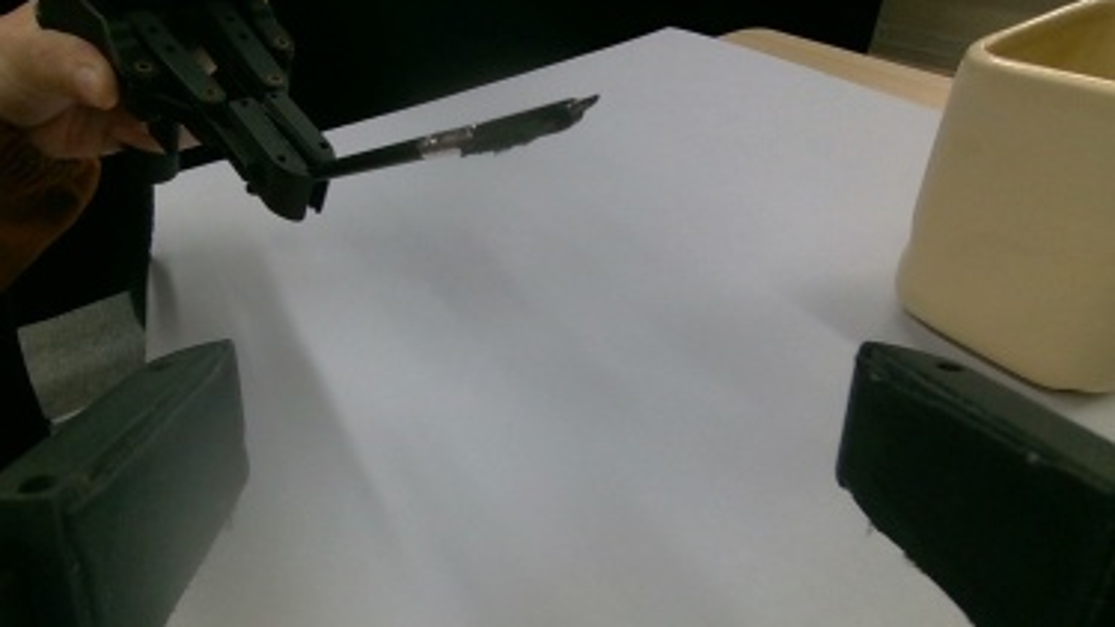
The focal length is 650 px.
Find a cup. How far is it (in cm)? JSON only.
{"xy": [1030, 206], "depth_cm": 20.8}
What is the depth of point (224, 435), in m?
0.083
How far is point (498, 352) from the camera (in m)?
0.299
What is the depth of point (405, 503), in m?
0.242
